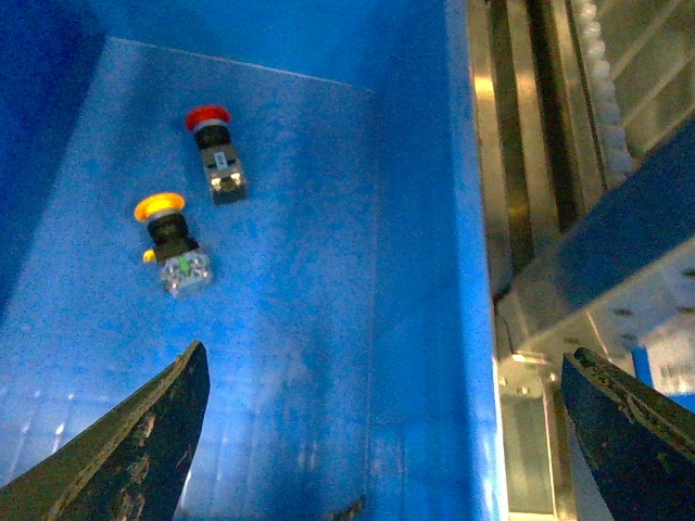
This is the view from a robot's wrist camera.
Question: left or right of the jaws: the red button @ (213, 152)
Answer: Left.

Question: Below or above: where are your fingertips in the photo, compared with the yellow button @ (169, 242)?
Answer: Below.

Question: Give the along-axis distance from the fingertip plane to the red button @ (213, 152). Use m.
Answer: 0.277 metres.

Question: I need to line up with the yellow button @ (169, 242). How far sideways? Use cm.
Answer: Left by 14.3 centimetres.

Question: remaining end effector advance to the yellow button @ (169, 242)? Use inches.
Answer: 8.5 inches.

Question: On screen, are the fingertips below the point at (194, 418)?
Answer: No.

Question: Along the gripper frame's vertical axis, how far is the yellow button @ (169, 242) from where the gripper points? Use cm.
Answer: Down by 7.8 centimetres.

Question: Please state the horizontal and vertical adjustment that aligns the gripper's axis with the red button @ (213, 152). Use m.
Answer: Left by 0.119 metres / down by 0.027 metres.

